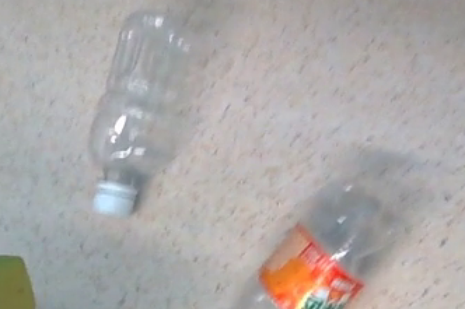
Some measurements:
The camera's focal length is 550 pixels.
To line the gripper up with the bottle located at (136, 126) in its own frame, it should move 11.1 cm to the left and 14.2 cm down.
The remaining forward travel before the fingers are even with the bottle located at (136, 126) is 28.6 cm.
